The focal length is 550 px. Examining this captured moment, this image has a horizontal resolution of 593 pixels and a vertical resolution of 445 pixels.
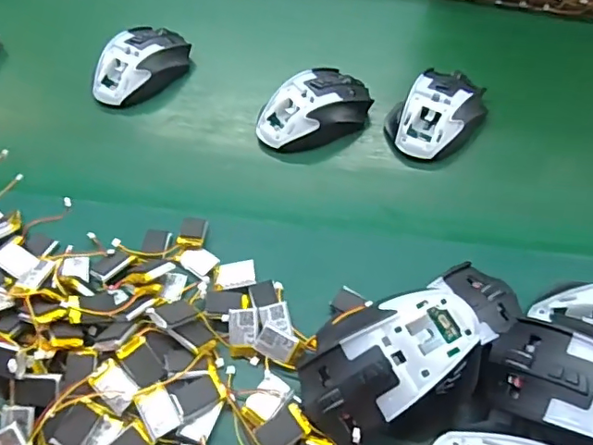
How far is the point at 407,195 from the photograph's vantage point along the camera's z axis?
48.6cm

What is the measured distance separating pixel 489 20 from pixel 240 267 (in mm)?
511

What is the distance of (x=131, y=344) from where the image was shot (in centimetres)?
36.0

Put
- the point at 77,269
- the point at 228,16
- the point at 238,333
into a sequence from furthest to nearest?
the point at 228,16, the point at 77,269, the point at 238,333

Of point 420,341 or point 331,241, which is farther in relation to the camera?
point 331,241

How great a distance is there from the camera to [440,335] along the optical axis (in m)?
0.334

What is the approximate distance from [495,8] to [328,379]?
57.1 cm

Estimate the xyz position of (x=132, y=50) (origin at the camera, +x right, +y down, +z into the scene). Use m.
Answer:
(-0.169, -0.177, 0.555)

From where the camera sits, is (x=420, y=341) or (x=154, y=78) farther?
(x=154, y=78)

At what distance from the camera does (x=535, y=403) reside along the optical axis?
308 millimetres

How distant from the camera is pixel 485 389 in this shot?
34.0 cm

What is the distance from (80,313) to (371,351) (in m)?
0.200

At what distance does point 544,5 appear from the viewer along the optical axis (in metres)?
0.639

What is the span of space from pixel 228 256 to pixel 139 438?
15.3 centimetres

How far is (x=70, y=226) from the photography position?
43.3 cm

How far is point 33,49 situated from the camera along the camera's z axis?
2.307ft

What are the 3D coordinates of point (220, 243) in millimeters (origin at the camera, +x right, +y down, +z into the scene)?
(-62, 17, 449)

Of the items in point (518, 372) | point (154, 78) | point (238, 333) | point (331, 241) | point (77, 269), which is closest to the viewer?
point (518, 372)

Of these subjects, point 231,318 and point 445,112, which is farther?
point 445,112

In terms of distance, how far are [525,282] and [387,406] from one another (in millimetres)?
174

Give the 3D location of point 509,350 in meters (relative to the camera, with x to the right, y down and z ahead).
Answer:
(0.130, 0.078, 0.338)

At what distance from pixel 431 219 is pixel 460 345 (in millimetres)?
160

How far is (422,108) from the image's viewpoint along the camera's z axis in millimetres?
504
